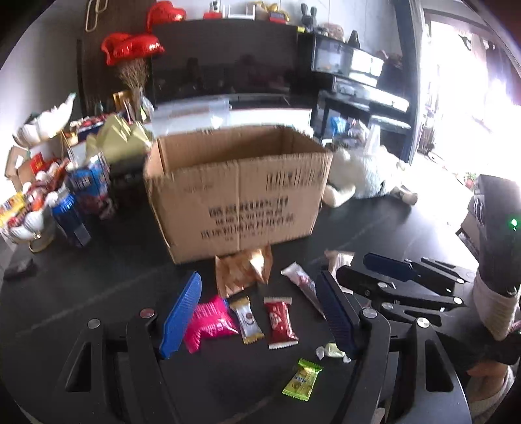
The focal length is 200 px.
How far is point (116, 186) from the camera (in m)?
0.331
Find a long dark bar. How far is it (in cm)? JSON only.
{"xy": [301, 282], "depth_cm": 25.6}
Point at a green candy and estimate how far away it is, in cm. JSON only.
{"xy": [301, 378], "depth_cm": 16.5}
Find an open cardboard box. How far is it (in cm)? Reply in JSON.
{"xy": [238, 192], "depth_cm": 22.5}
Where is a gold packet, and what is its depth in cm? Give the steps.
Position in the image: (243, 269)
Edge pixels: (240, 252), (248, 286)
Size in the image = √((248 - 240)² + (286 - 252)²) = 35 px
Actual size ≈ 4.7 cm
Distance = focal length · actual size / size in the image = 200 · 4.7 / 35 = 26.9 cm
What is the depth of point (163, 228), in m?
0.223
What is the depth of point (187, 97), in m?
1.296
